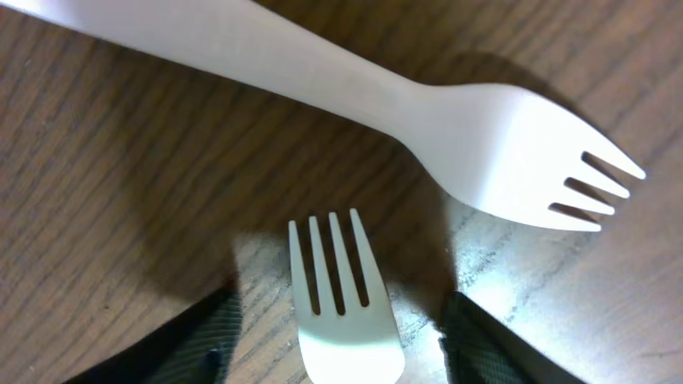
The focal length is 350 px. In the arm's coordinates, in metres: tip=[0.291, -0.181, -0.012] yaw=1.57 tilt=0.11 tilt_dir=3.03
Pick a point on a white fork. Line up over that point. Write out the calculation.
White fork: pixel (349, 341)
Spot straight below the gripper: (337, 317)
Offset right in the picture ≈ 0.003 m
Offset up in the picture ≈ -0.002 m
Picture right, in the arm's axes = (cos(yaw), sin(yaw)) = (cos(1.57), sin(1.57)) = (0.001, 1.000)
Picture up, in the arm's axes = (-sin(yaw), cos(yaw)) = (-1.000, 0.001)
Move = offset right × picture right + offset up × picture up = 0.003 × (0.001, 1.000) + (-0.002) × (-1.000, 0.001) = (0.002, 0.003) m
New position = tip + move = (0.291, -0.181) + (0.002, 0.003) = (0.293, -0.178) m
Distance to move = √(0.002² + 0.003²) = 0.004 m
Lined up before moving (within 0.02 m)? 0.004 < 0.02, so yes
